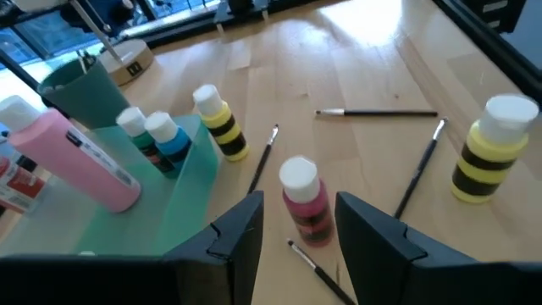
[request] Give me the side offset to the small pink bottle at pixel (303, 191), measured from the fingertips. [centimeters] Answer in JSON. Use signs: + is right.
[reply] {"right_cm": 1.0}
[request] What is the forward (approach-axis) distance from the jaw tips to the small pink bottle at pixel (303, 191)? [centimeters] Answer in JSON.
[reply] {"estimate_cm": 7.0}
